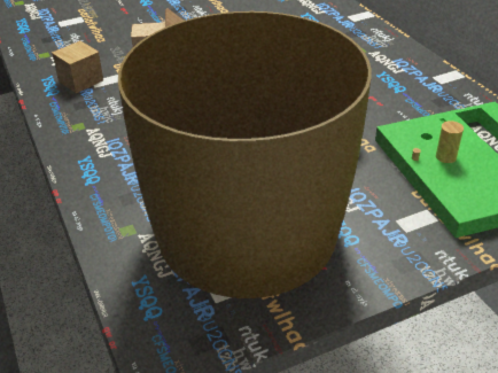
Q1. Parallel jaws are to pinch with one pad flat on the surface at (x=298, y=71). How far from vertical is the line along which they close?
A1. ~87 deg

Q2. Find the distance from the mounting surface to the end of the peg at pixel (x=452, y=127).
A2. ~5 cm

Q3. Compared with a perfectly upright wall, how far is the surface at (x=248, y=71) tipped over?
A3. ~3 deg

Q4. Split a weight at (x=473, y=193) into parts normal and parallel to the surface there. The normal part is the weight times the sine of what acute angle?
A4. ~90 deg

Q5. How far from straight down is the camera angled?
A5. ~50 deg

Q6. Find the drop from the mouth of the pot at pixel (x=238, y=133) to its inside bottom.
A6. ~21 cm

